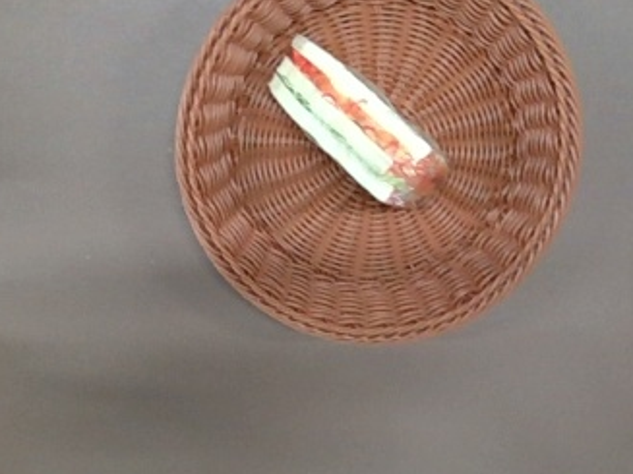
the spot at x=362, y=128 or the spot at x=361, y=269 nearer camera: The spot at x=362, y=128
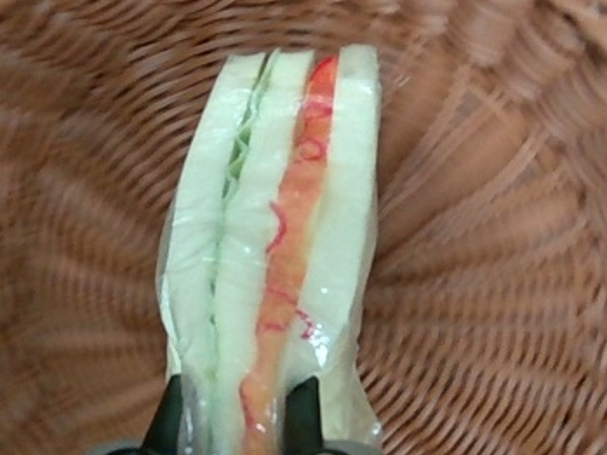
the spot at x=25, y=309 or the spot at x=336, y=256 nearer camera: The spot at x=336, y=256
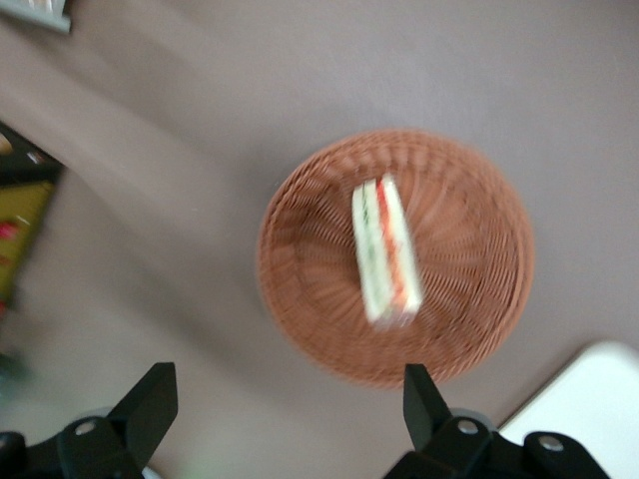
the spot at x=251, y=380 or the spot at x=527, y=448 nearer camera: The spot at x=527, y=448
